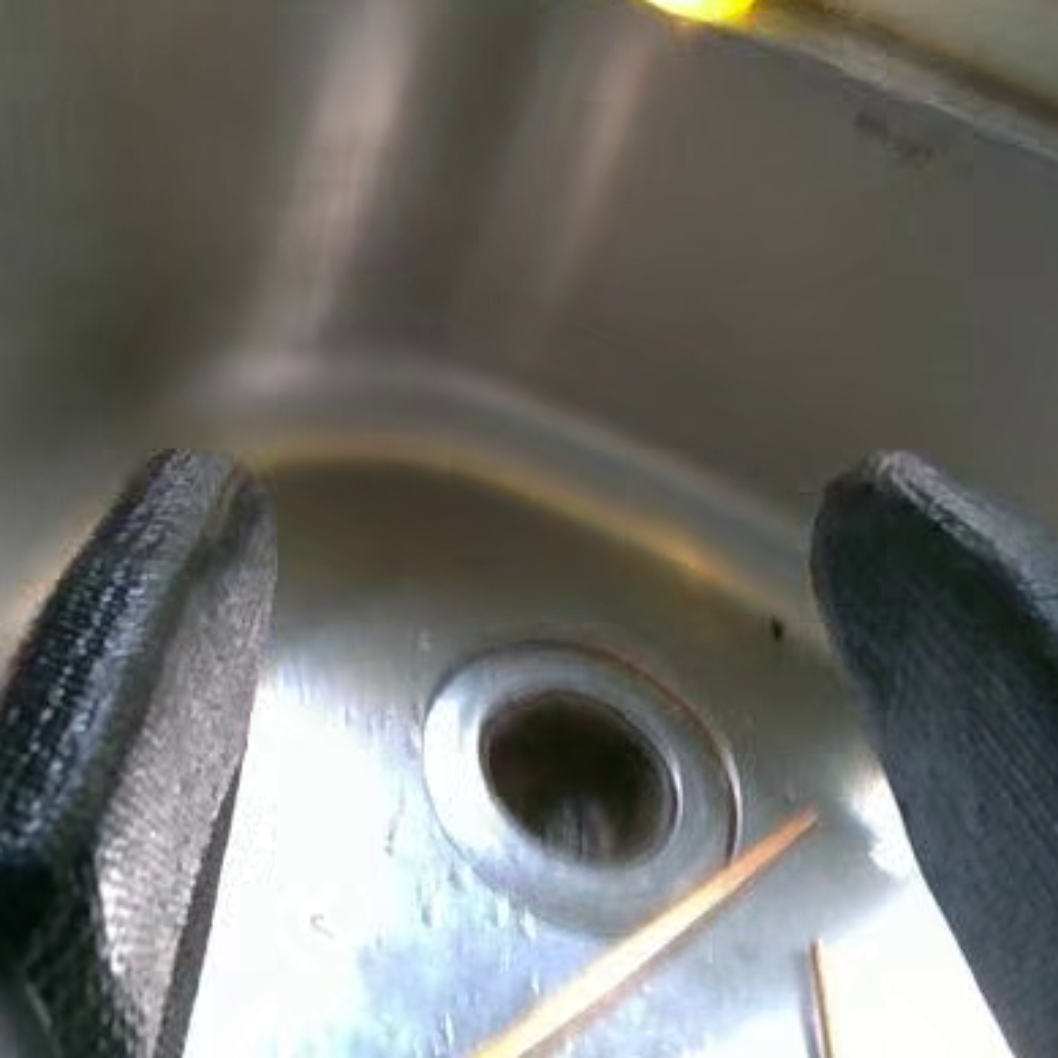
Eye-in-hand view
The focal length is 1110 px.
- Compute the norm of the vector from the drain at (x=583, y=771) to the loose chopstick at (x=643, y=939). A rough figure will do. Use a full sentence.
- Taking depth into account, the drain at (x=583, y=771) and the loose chopstick at (x=643, y=939) are 57 mm apart.
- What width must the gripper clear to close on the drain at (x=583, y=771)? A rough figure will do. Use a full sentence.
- A gripper closing on the drain at (x=583, y=771) needs an opening of about 98 mm.
